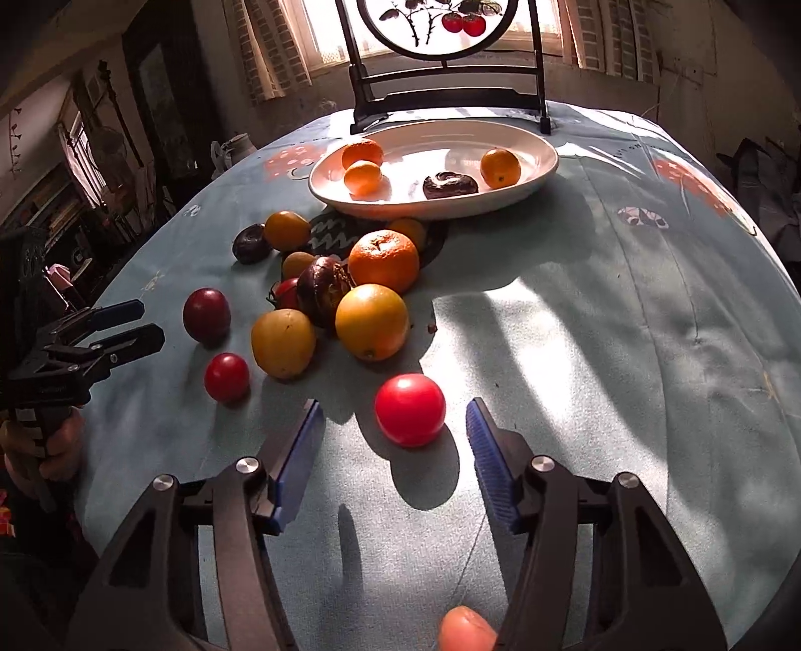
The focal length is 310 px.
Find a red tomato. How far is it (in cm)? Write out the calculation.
Position in the image: (410, 403)
Edges: (402, 374), (419, 446)
Size in pixels = sqrt((419 - 402)**2 + (446 - 374)**2) = 74 px
Physical size ~ 3.1 cm
Depth = focal length * physical size / size in pixels = 310 * 3.1 / 74 = 13.0 cm
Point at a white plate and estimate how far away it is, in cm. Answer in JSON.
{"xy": [418, 150], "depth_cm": 35.0}
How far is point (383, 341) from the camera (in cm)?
14.7
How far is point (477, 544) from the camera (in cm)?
9.4
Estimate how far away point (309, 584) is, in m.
0.091
